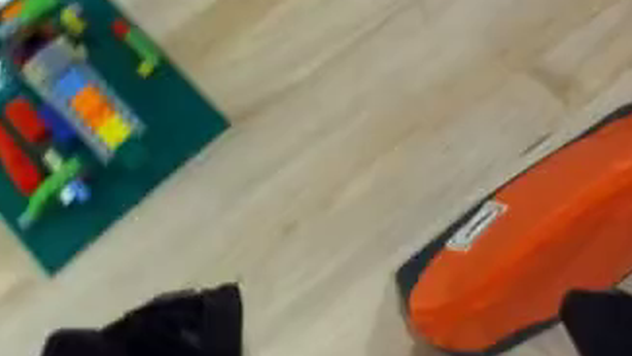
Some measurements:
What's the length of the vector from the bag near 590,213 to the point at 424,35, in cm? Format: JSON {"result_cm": 20.0}
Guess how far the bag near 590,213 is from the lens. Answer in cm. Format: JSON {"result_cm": 38.1}
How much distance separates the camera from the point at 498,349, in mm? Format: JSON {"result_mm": 439}
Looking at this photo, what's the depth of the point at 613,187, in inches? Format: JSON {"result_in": 15.2}
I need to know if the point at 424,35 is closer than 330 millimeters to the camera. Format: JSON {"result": false}
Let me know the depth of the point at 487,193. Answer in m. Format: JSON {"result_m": 0.487}
